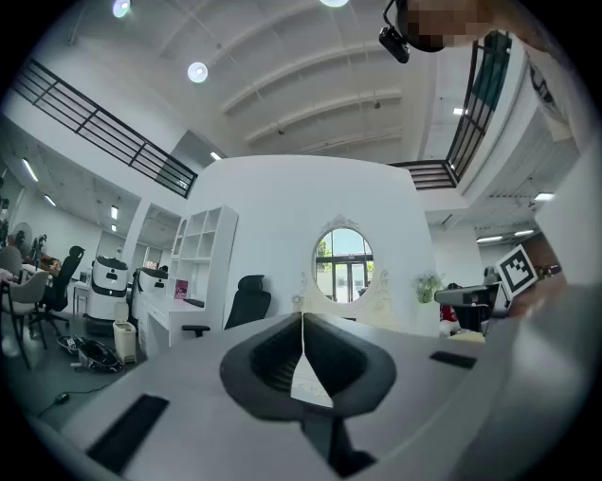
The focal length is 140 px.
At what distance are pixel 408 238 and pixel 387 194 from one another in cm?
40.6

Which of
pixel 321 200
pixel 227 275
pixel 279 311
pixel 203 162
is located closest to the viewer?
pixel 279 311

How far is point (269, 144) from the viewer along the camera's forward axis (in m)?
4.770

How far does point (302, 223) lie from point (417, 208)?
972 mm

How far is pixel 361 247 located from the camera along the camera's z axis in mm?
1042

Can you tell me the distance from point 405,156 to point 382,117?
1.555 m

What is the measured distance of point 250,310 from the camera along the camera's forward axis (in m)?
1.085

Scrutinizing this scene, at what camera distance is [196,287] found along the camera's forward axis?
1644mm

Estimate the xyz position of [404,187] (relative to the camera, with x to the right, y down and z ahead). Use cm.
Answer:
(87.3, -44.7, 101.8)

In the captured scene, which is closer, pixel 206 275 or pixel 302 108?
pixel 206 275

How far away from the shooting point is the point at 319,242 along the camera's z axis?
3.833 feet

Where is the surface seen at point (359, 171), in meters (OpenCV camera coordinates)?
(0.560, -0.658, 1.234)

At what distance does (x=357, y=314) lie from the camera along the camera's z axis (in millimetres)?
867

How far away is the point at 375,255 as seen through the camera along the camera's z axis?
0.953 metres

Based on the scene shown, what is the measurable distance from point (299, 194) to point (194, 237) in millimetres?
1387

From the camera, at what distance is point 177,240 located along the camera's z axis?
1.714m

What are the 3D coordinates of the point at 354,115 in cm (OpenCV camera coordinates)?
(166.1, -391.8, 349.6)

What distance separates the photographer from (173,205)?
253.0 cm

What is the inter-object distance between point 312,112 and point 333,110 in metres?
0.651

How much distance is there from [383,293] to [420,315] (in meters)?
0.298

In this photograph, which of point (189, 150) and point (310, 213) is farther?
point (189, 150)

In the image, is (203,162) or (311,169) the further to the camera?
(203,162)

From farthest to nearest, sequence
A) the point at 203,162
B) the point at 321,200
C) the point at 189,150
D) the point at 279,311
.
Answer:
1. the point at 203,162
2. the point at 189,150
3. the point at 321,200
4. the point at 279,311
